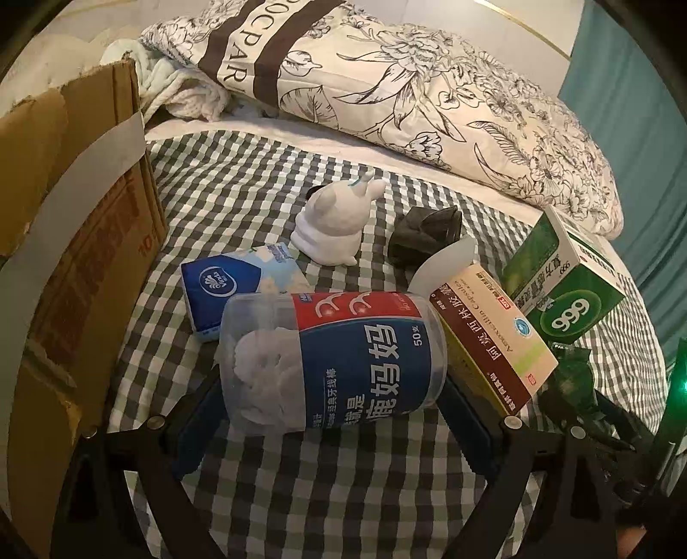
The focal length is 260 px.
**Depth estimate for the floral pillow seen at 430,95, please. I need it in cm. Digits only.**
26.2

**The tan-and-maroon capsule box seen at 494,336 — depth? I need it in cm. Digits only.**
14.1

**Compute the depth of the knitted blanket seen at 180,90 in camera coordinates. I need it in cm. Digits only.**
29.8

**How far is pixel 380,245 from me, looking through this camera? I need it in cm. Digits only.**
21.3

**How do pixel 540,277 and pixel 186,207 compare, which is closer to the camera?**
pixel 540,277

**Does pixel 421,285 or pixel 214,328 sit farther from the camera?**
pixel 421,285

